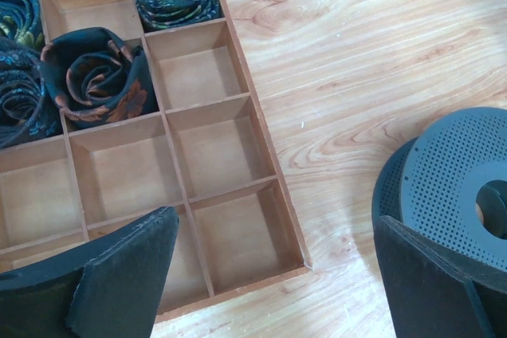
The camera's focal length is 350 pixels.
Question: As the camera sees it, are both 'the gripper isn't right of the perforated disc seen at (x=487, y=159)' and 'the perforated disc isn't left of the gripper' true?
Answer: yes

Question: With pixel x growing to the right, is the gripper's x-coordinate larger or smaller than the perforated disc's in the camera image?
Answer: smaller

